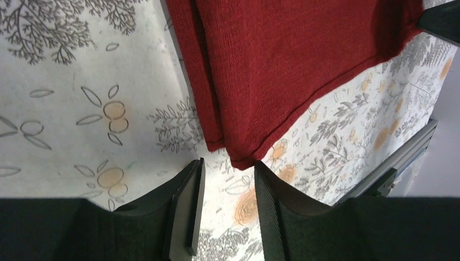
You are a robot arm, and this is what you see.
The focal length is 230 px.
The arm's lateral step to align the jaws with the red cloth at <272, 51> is 0.03 metres to the right.
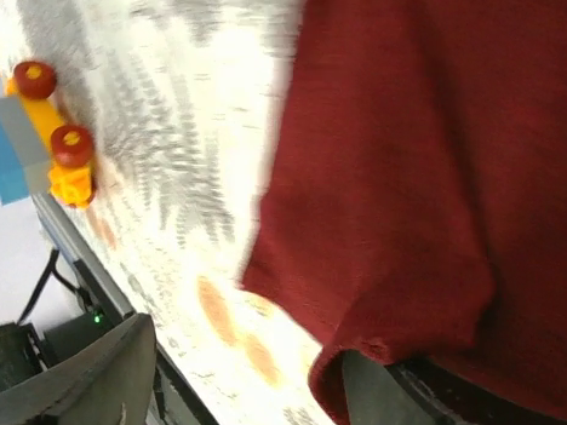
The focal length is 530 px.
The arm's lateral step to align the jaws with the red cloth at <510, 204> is 0.05 metres to the right.
